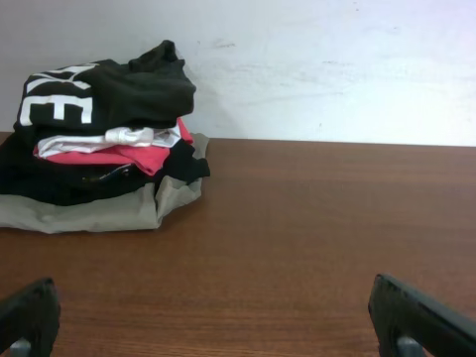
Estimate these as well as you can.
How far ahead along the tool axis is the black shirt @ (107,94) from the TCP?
33.3 centimeters or so.
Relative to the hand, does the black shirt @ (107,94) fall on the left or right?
My answer: left.
